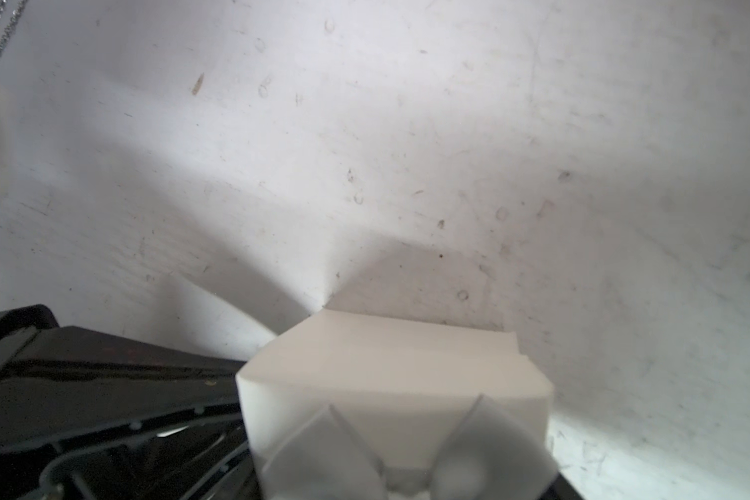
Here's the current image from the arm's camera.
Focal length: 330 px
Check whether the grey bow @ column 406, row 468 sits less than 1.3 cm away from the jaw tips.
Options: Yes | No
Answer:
No
